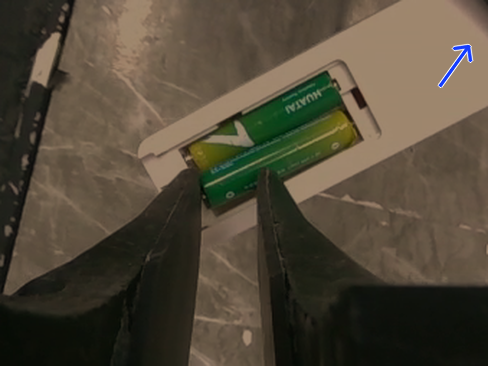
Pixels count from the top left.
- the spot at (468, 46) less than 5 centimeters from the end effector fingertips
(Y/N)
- N.
